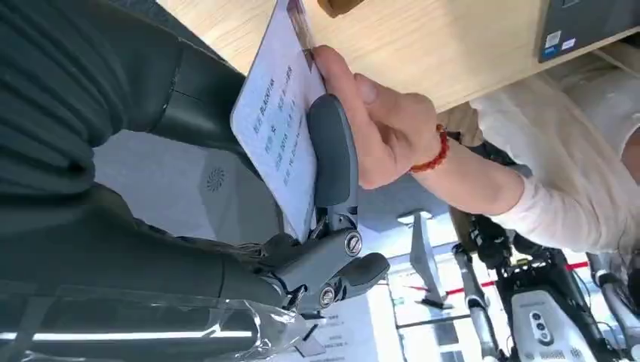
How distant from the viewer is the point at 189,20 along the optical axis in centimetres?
35.9

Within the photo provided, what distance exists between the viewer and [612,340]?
1.260 meters

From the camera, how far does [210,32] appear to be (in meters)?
0.376

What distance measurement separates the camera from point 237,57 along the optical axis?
416 mm

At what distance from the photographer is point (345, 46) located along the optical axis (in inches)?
16.75

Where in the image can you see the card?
(281, 113)
